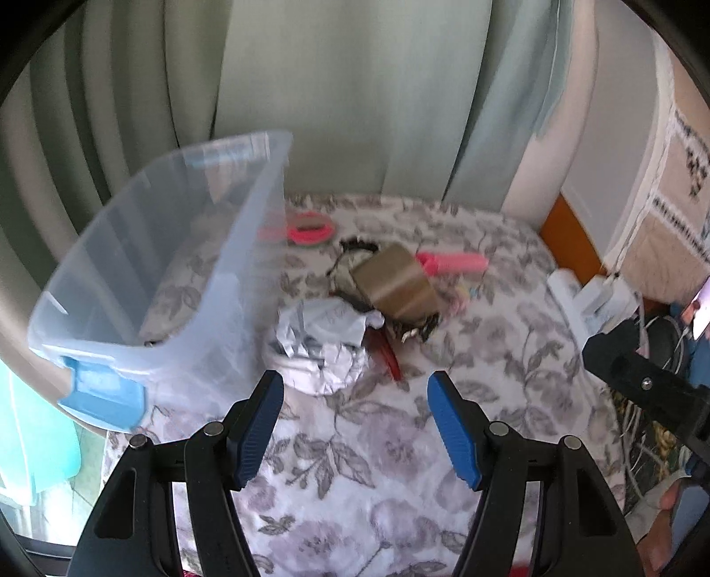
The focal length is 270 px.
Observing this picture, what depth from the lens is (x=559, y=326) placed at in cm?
30.7

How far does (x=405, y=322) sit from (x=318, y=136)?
30.3 centimetres

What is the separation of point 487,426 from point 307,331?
0.154 m

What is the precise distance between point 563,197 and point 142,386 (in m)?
0.600

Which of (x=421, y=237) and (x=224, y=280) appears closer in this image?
(x=224, y=280)

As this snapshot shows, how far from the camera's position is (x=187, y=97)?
25.8 centimetres

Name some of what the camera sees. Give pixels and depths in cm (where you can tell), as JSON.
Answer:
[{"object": "brown tape roll", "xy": [394, 289], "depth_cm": 24.1}, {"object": "flowered bedspread", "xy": [355, 465], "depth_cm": 21.4}, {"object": "black studded headband", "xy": [412, 331], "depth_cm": 23.7}, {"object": "pink hair roller", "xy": [452, 262], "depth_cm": 34.8}, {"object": "clear plastic container", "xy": [177, 266]}]

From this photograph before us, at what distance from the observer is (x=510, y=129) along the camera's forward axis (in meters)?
0.311

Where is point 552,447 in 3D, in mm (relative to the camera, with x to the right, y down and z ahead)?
(67, 48, 63)

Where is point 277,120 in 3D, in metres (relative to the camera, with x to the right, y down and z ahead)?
(-0.107, -0.263, 0.313)

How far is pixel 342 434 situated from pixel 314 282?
0.189 meters

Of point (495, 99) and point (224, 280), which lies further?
point (495, 99)

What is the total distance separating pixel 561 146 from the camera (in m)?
0.317

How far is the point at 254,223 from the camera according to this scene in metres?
0.159

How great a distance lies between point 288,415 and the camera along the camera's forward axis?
24.1 cm

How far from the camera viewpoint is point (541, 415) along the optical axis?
0.233m

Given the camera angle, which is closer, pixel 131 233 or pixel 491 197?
pixel 131 233

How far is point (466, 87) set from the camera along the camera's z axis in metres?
0.257
